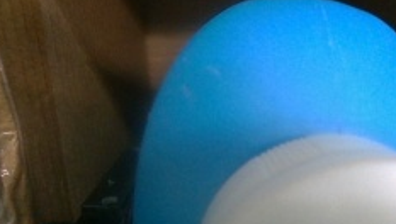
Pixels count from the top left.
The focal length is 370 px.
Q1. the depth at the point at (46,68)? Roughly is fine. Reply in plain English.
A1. The range from the camera to the point at (46,68) is 3 in.

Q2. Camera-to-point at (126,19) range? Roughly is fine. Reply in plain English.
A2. From where the picture was taken, the point at (126,19) is about 7 in away.

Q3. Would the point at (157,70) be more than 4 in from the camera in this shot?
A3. Yes.

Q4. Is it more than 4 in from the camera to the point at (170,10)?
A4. Yes.

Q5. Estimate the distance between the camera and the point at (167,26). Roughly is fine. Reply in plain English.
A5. The point at (167,26) lies at roughly 8 in from the camera.

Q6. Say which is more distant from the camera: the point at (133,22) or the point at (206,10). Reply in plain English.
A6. Of the pair the point at (133,22) and the point at (206,10), the one farther out is the point at (206,10).

